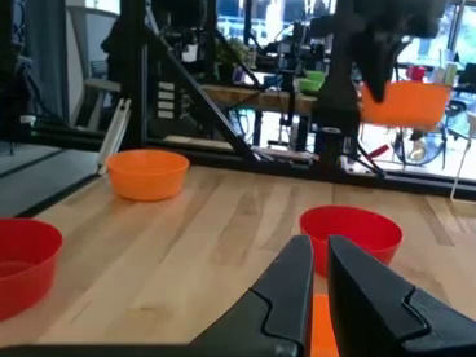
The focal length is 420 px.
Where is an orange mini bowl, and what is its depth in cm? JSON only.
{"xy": [153, 175], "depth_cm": 58.9}
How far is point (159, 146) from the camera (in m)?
0.811
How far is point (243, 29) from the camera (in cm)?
305.7
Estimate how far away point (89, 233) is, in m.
0.494
